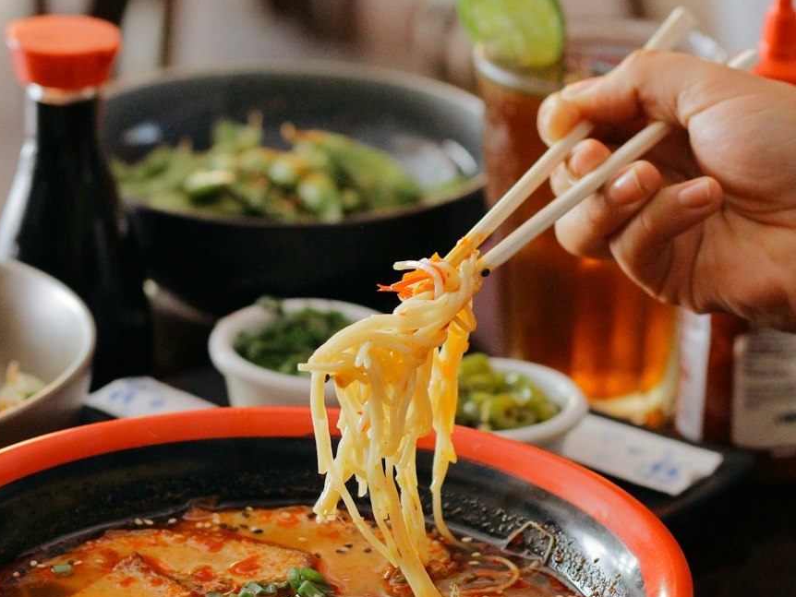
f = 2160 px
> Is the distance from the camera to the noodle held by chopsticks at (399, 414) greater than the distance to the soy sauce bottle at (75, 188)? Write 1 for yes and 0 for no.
0
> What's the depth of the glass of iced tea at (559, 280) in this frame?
Close to 78.8cm.
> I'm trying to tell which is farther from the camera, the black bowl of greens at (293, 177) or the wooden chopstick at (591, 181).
My answer is the black bowl of greens.
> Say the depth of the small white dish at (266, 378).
Roughly 72.7cm.
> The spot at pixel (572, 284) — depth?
The spot at pixel (572, 284) sits about 78.8cm away.
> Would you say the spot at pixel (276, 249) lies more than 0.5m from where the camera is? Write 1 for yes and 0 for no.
1
